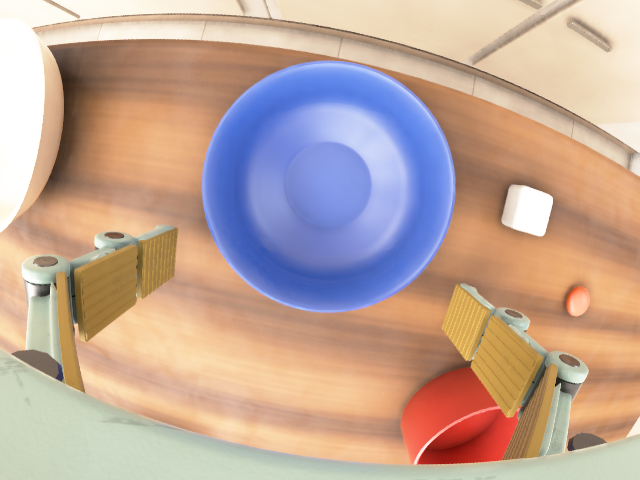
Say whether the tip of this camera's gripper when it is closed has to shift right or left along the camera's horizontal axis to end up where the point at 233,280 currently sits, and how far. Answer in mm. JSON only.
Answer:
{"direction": "left", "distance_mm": 57}

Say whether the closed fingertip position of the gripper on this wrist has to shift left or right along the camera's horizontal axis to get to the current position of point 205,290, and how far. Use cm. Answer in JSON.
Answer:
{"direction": "left", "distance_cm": 7.8}

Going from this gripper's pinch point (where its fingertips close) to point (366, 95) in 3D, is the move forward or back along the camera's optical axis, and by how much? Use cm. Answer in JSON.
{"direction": "back", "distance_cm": 3.0}

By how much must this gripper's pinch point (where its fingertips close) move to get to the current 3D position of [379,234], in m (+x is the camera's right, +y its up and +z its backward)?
(0.040, 0.028, -0.003)

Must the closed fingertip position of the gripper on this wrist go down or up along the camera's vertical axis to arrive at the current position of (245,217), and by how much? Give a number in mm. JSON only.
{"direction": "up", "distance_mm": 38}

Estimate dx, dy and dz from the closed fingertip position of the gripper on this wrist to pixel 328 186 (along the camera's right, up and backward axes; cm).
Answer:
(0.9, 5.8, -0.5)

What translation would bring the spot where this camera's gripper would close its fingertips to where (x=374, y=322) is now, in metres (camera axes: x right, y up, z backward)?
(0.042, -0.034, -0.032)

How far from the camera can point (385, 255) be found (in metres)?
0.20

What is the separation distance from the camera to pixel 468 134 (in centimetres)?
20.1

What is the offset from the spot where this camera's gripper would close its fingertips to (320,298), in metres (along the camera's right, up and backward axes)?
(0.004, -0.007, 0.019)

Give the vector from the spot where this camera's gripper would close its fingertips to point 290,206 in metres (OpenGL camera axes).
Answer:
(-0.015, 0.046, -0.007)

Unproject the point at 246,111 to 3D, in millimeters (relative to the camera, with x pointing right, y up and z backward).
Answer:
(-38, 66, -159)

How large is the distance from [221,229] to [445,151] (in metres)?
0.12

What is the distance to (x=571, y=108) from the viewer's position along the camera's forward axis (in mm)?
817

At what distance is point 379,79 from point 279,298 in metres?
0.12

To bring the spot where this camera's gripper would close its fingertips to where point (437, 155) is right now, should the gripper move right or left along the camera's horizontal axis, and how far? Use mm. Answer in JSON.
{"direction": "right", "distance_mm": 65}

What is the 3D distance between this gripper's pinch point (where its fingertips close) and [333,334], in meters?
0.06

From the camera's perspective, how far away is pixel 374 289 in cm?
17.8

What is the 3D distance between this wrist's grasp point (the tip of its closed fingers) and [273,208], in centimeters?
5.1

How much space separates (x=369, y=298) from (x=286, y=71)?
0.12 meters
